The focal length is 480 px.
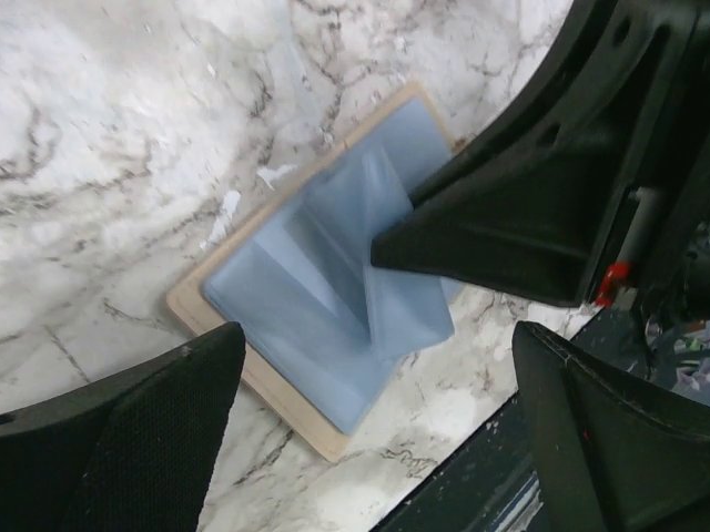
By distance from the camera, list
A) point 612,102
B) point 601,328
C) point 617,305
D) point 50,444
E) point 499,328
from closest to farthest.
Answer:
point 50,444 → point 612,102 → point 617,305 → point 499,328 → point 601,328

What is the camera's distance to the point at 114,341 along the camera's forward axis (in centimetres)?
17.2

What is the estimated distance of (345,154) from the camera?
21.4 cm

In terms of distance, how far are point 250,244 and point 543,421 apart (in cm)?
12.8

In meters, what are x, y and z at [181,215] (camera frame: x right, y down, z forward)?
(-0.063, -0.019, 0.184)

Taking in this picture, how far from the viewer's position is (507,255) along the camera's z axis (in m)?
0.176

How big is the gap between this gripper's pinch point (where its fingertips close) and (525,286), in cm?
6.4

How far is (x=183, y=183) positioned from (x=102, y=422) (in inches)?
4.71

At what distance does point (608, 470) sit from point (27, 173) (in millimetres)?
177

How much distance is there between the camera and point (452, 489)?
10.48 inches

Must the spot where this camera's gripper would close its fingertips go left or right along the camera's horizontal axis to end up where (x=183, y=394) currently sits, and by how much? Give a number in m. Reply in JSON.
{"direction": "left", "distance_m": 0.045}

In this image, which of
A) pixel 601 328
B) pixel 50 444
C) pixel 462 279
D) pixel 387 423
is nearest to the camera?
pixel 50 444

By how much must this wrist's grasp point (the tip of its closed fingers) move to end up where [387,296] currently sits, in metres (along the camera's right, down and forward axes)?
(0.007, -0.007, 0.059)

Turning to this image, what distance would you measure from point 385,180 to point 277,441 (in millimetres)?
119

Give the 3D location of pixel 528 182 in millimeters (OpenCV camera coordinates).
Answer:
(58, -28, 155)

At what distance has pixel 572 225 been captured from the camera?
161mm

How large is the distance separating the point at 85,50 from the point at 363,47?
0.377 feet

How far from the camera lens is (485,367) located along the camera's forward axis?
11.02 inches

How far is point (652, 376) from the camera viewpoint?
399 millimetres

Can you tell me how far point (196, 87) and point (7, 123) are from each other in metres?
0.060

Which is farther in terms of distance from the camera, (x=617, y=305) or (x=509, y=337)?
(x=509, y=337)

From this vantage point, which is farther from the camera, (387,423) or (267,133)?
(387,423)

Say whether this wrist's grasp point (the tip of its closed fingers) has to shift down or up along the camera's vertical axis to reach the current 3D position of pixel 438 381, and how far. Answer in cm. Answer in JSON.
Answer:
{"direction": "down", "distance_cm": 4.3}

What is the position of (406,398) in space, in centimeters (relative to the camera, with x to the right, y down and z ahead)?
(2.7, 6.9, 24.6)

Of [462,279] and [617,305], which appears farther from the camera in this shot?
[462,279]

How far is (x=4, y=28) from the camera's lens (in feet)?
0.509

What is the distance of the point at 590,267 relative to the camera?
15.8 centimetres
